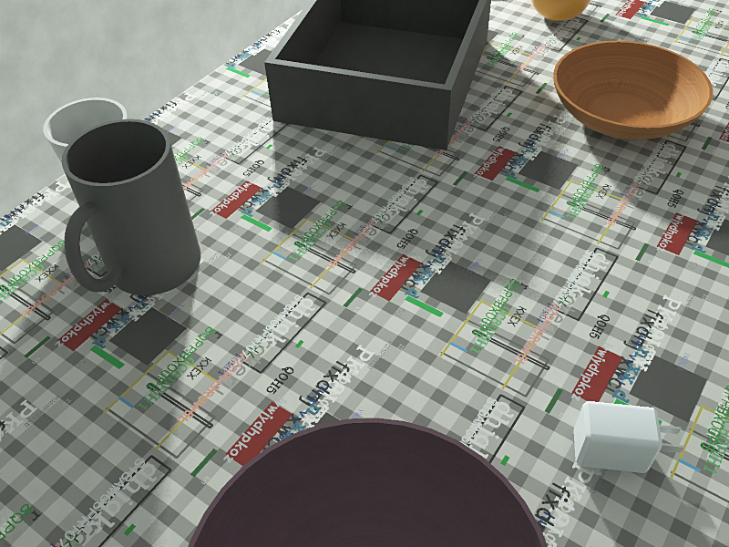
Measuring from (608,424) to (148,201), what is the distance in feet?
1.107

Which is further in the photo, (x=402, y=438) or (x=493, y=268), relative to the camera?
(x=493, y=268)

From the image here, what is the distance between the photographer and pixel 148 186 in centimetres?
49.8

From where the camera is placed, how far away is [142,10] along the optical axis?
3.655 ft

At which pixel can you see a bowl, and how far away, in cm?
[631, 88], 73.0 cm

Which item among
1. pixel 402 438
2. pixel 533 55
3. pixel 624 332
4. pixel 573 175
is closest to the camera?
pixel 402 438

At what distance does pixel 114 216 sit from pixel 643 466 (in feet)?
1.268

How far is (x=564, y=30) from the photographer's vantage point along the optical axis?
818 mm

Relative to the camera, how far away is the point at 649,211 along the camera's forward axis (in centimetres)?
61.8

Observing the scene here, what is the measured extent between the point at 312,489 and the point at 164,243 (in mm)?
220

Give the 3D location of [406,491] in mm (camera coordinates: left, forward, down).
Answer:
(-25, 431, 130)

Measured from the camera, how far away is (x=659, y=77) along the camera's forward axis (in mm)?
721

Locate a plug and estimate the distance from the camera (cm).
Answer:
[620,437], 43.4 cm

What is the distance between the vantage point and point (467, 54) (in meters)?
0.685

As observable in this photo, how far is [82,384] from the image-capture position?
1.686 ft

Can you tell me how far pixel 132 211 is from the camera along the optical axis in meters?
0.505

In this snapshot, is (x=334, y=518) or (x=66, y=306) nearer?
(x=334, y=518)

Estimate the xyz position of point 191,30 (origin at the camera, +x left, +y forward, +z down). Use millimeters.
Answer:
(290, 1217, -408)

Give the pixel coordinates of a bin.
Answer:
[384,50]

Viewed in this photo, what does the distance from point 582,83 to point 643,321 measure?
0.968ft

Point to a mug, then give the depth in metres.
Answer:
(129, 211), 0.503 metres
